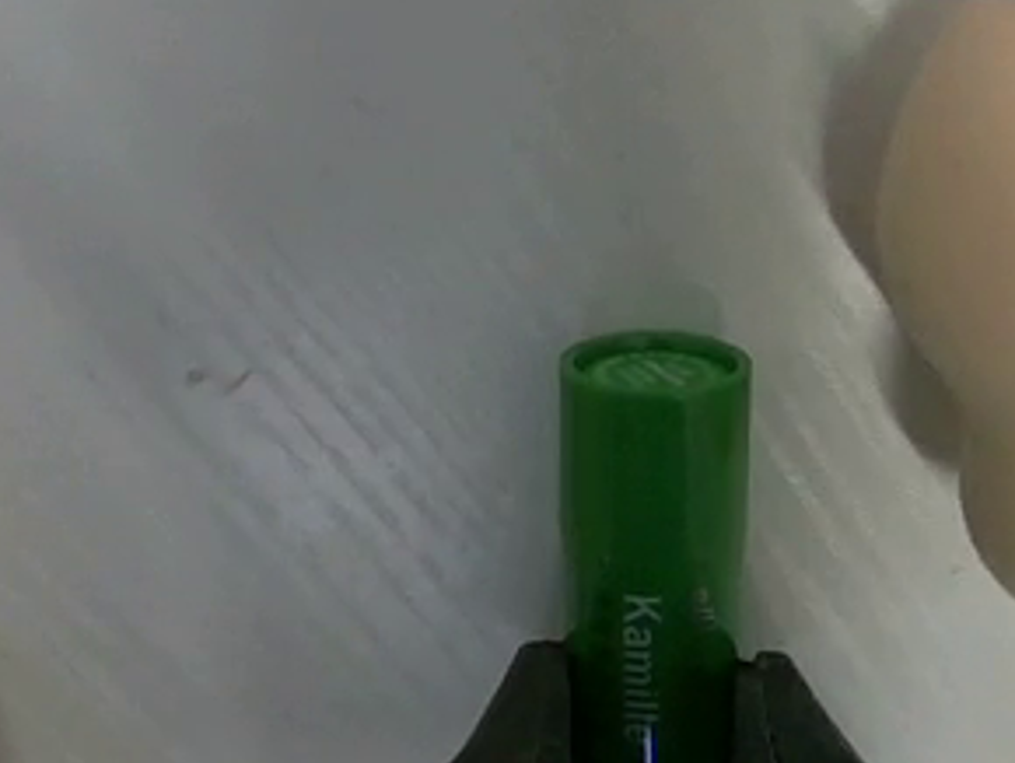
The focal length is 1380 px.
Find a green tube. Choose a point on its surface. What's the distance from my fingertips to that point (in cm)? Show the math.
Where the fingertips would meet: at (657, 676), depth ≈ 14.9 cm
Green tube: at (652, 397), depth ≈ 12.4 cm
Ahead = object depth − fingertip depth = 12.4 − 14.9 = -2.5 cm
Right of the fingertips ≈ 0.0 cm
Down from the fingertips ≈ -2.9 cm
Total distance = √(ahead² + right² + down²) = √((-2.5)² + 0.0² + (-2.9)²) = 3.8 cm
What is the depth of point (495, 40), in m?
0.130
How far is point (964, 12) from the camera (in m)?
0.119
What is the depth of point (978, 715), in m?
0.160
